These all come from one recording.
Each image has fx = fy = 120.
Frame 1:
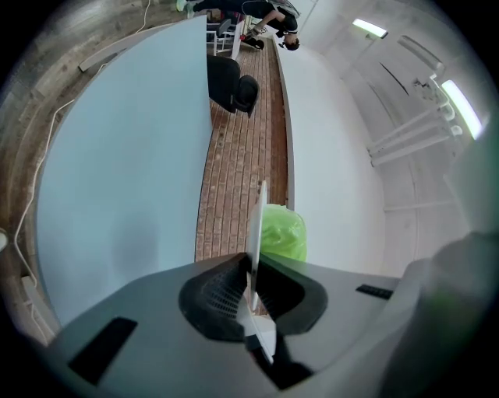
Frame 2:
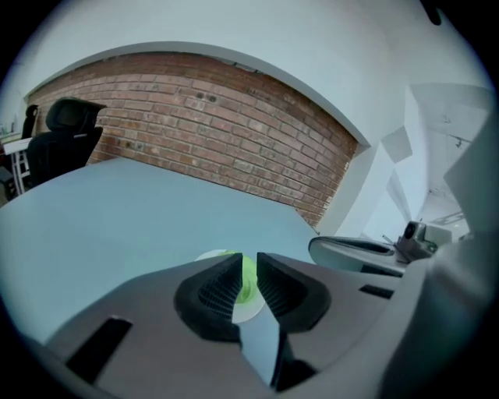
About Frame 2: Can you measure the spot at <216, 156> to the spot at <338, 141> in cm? 81.9 cm.
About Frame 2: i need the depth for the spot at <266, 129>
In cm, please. 58.7 cm.
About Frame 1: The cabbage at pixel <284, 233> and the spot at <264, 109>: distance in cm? 133.1 cm.
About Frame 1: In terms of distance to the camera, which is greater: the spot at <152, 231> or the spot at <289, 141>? The spot at <289, 141>.
